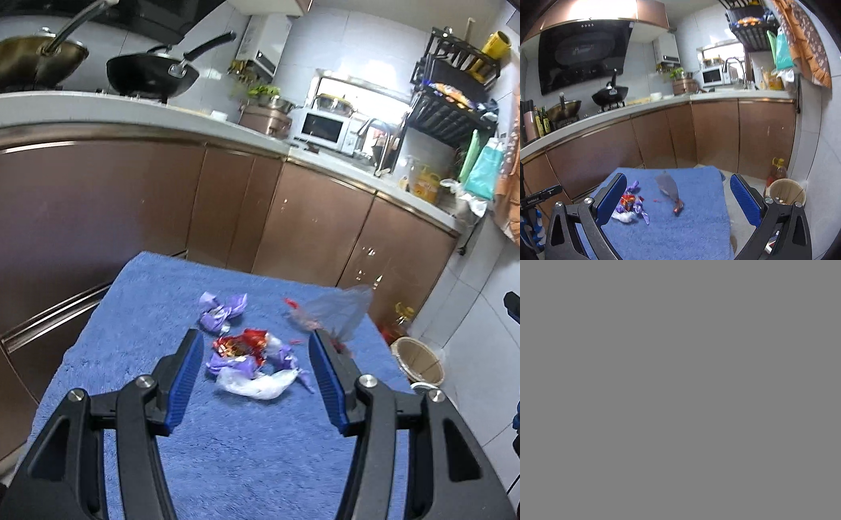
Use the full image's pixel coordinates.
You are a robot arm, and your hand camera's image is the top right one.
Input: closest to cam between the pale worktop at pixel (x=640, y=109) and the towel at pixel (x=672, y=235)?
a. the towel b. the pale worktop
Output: a. the towel
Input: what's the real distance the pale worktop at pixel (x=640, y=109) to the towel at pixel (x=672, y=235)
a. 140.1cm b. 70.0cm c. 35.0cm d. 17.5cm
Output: b. 70.0cm
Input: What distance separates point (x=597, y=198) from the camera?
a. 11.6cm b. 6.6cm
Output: b. 6.6cm
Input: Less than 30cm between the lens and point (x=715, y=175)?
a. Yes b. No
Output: b. No
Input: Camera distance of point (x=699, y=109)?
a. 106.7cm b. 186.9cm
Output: a. 106.7cm
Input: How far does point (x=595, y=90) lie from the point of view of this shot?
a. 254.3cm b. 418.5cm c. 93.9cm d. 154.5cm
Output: c. 93.9cm
